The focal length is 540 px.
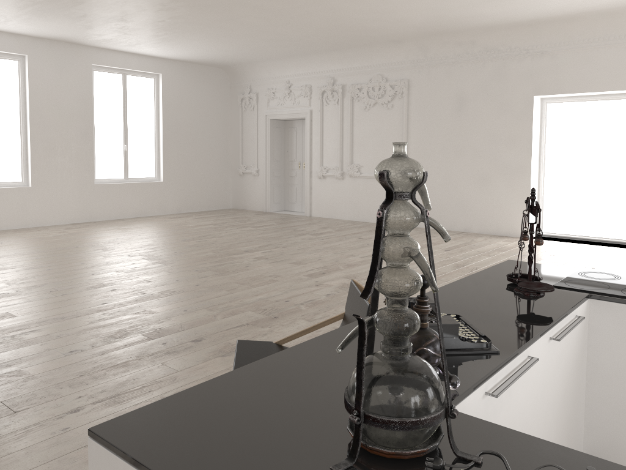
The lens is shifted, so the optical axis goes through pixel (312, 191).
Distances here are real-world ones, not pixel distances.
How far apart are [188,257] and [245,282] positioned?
179cm

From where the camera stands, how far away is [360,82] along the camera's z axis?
12.1 metres

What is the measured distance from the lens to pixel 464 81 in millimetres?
10574

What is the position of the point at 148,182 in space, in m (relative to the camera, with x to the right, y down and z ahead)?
(-3.96, -0.22, 13.03)

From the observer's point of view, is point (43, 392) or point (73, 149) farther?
point (73, 149)

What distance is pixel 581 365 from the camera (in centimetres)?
241

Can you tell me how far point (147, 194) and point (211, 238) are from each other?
13.2 ft

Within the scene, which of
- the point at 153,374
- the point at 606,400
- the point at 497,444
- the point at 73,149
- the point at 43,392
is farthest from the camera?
the point at 73,149

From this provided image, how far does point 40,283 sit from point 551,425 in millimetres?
5835

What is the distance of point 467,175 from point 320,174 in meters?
3.67

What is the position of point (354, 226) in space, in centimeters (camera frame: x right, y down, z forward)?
(88, 74, 1141)

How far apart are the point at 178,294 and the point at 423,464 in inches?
199

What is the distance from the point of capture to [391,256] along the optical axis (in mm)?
1120

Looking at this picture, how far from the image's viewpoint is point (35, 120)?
431 inches

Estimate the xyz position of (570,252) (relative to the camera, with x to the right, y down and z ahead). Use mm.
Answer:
(4057, 957, 8528)

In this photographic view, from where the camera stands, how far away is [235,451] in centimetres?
114

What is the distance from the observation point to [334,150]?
12704mm

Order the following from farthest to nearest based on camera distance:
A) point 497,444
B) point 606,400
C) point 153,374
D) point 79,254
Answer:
point 79,254, point 153,374, point 606,400, point 497,444

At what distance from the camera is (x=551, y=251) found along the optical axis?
340 inches

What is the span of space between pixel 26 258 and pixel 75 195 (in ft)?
13.6

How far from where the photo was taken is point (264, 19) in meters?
9.26

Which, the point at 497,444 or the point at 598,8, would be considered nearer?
the point at 497,444

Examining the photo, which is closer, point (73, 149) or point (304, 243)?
point (304, 243)
